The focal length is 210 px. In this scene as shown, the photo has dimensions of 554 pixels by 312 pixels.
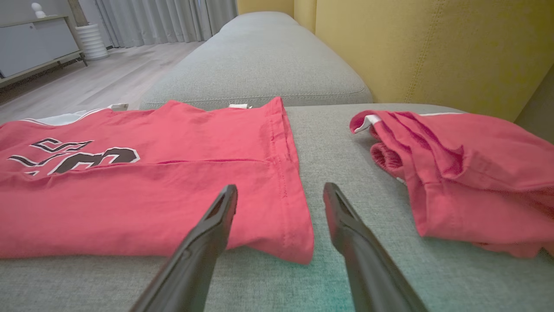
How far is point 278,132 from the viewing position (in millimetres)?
221

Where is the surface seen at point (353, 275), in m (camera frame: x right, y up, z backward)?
(0.026, -0.035, -0.073)

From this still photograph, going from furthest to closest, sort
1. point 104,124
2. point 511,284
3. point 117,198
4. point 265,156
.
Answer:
point 104,124
point 265,156
point 117,198
point 511,284

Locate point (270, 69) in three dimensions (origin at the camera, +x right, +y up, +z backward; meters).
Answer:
(-0.017, 0.244, -0.501)

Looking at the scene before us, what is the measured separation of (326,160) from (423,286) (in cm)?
11.4

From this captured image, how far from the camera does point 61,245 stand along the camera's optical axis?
12.1 centimetres

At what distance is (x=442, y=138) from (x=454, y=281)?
0.084 m

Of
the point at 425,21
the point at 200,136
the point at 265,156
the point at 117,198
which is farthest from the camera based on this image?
the point at 425,21

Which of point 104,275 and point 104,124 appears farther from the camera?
point 104,124

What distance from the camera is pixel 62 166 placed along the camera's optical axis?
0.187 metres

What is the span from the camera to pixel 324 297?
0.359ft

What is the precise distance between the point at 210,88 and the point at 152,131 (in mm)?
263

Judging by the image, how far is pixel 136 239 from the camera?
0.120 metres

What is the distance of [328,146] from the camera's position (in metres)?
0.213

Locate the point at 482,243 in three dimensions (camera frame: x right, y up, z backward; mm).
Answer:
(118, -41, -118)

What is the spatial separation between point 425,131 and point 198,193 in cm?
16.8

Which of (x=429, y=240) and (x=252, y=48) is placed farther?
(x=252, y=48)

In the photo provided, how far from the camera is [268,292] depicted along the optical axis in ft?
0.365

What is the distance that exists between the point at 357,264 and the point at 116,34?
417.2cm

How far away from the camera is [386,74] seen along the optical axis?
464 millimetres

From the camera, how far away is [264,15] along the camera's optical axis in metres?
1.698

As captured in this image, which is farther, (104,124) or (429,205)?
(104,124)

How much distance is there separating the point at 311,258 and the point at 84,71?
9.793ft
